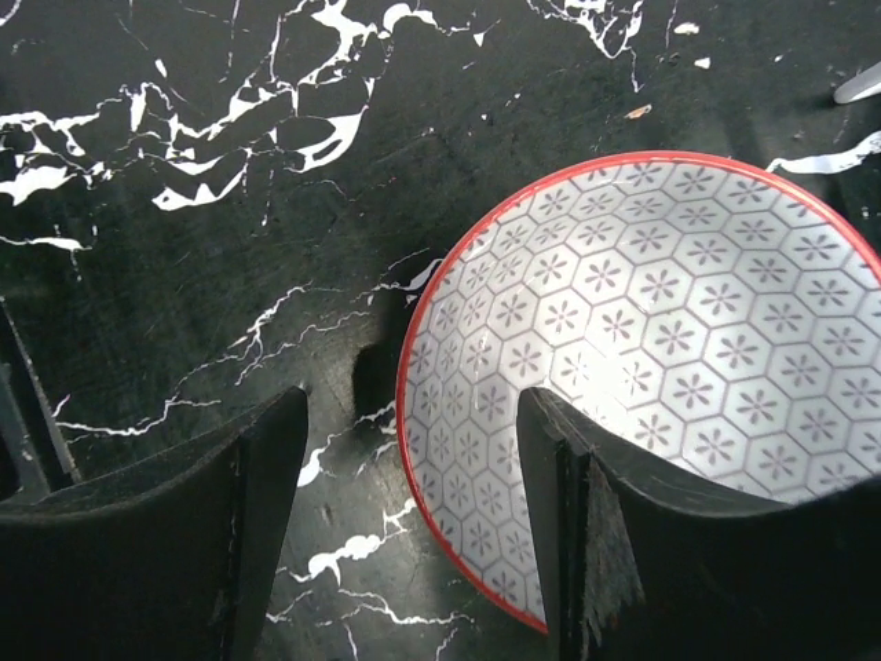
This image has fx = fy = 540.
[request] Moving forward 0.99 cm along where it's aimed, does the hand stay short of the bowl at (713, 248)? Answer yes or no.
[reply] yes
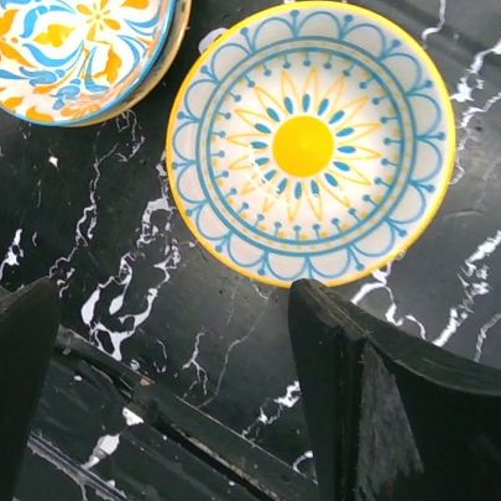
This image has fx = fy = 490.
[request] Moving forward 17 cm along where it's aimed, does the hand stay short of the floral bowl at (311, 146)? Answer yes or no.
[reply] no
